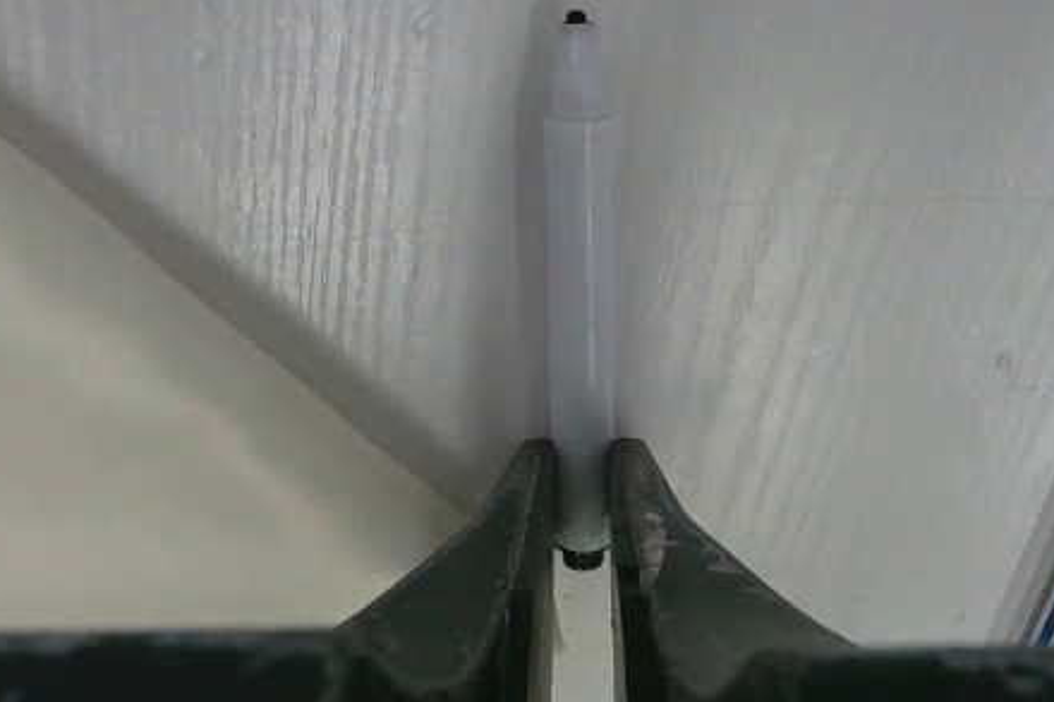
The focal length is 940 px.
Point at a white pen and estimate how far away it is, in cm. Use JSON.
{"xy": [578, 171], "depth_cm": 12.8}
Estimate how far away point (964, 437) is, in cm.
15.2
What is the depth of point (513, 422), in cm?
14.6
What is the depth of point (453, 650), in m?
0.07
